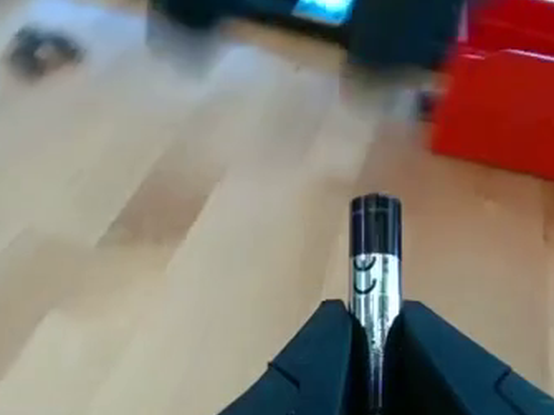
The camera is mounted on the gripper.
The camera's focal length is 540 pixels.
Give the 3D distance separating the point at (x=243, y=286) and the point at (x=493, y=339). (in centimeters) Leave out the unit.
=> 15
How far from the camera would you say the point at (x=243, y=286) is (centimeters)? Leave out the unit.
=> 32
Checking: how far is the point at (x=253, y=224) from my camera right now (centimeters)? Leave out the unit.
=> 36
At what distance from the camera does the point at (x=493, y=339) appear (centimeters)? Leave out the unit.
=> 31
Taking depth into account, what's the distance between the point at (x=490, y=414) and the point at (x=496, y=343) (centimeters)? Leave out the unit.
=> 28
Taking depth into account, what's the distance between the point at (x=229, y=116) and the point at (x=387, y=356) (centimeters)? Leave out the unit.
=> 36
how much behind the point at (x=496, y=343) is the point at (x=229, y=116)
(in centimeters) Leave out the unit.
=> 12
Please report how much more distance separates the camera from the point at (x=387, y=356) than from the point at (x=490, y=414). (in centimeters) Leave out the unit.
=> 3
